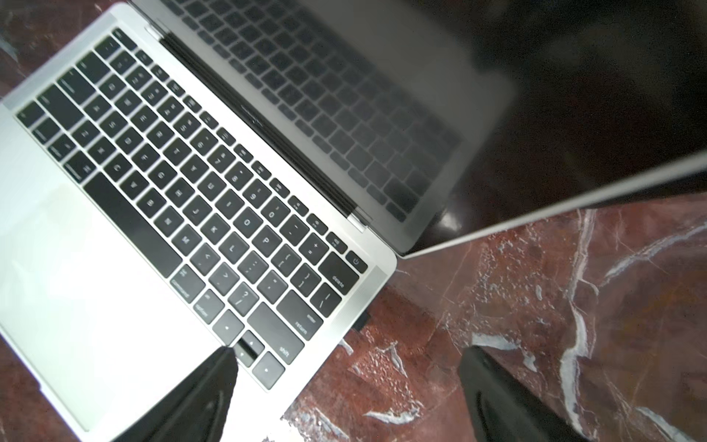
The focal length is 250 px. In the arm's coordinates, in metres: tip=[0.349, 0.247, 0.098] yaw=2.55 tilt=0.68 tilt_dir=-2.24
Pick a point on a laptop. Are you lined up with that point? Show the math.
Laptop: at (241, 149)
Going straight down, the gripper lands at: (341, 322)
Gap right in the picture: about -0.078 m
Gap up in the picture: about 0.115 m
Picture right, in the arm's axes = (cos(yaw), sin(yaw)) = (cos(2.55), sin(2.55)) = (-0.830, 0.558)
Picture up, in the arm's axes = (-sin(yaw), cos(yaw)) = (-0.558, -0.830)
Move = gap right * picture right + gap up * picture up = -0.078 * (-0.830, 0.558) + 0.115 * (-0.558, -0.830) = (0.001, -0.139) m
Target = tip + move = (0.349, 0.247) + (0.001, -0.139) = (0.350, 0.108) m
Distance to move = sqrt(0.001^2 + (-0.139)^2) = 0.139 m
Lined up (within 0.02 m)? 0.139 >= 0.02, so no
